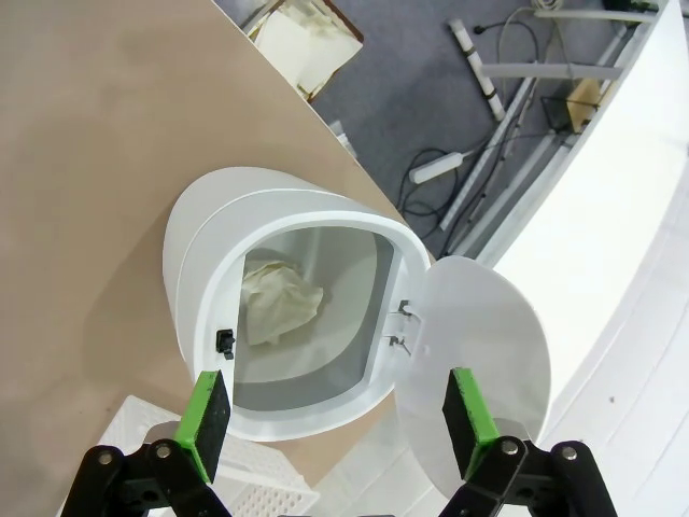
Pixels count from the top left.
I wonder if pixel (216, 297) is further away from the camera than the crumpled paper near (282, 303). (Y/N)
N
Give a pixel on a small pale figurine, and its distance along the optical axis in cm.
Not found
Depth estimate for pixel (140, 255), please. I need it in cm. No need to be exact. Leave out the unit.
26
